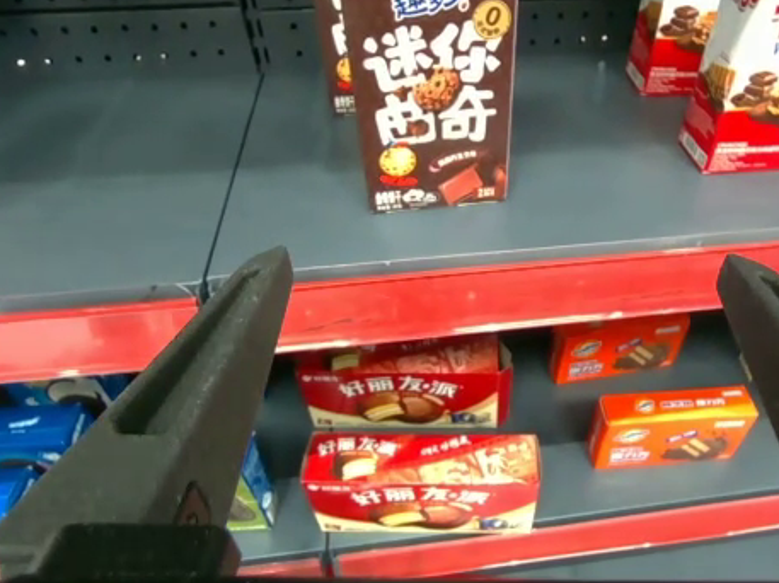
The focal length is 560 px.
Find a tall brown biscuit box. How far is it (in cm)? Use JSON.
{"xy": [432, 28], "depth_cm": 28.7}
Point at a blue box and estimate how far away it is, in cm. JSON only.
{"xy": [23, 437], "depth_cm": 56.2}
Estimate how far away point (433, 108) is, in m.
0.317
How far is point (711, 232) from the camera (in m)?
0.374
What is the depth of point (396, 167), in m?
0.339
